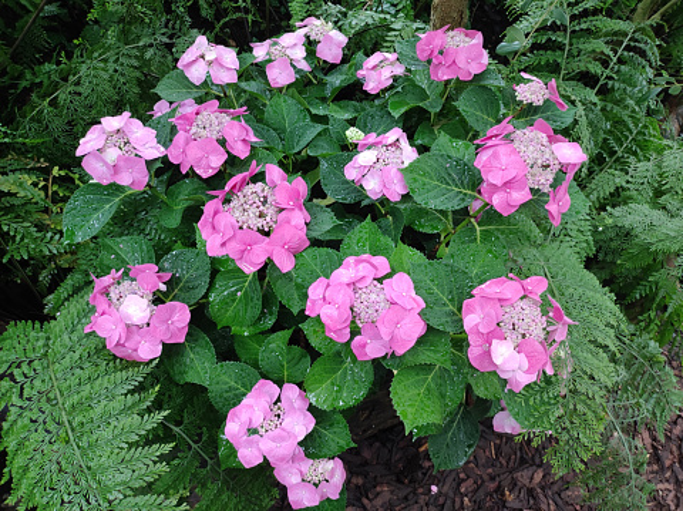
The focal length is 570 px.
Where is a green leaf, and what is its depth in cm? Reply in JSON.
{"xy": [441, 181], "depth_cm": 78.9}
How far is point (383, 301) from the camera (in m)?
0.68
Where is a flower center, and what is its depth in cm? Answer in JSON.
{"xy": [537, 157], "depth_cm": 74.3}
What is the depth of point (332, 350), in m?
0.73
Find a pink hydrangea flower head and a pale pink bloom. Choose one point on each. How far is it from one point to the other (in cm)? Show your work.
Pink hydrangea flower head: pixel (512, 329), depth ≈ 67.1 cm
Pale pink bloom: pixel (209, 63), depth ≈ 90.2 cm
Offset across the image ≈ 56.5 cm
Depth offset = 90.2 − 67.1 = 23.1 cm
Total distance = √(offset across the image² + depth offset²) = √(56.5² + 23.1²) = 61.0 cm
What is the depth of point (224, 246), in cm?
72.5
